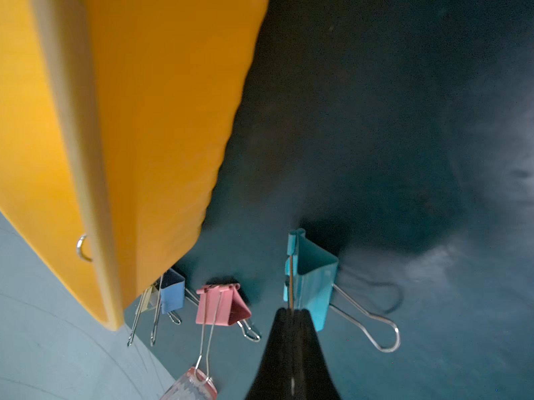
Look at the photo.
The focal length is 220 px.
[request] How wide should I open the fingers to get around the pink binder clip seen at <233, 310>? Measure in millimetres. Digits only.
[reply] 29
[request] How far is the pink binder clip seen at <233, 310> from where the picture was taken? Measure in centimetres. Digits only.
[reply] 17.7
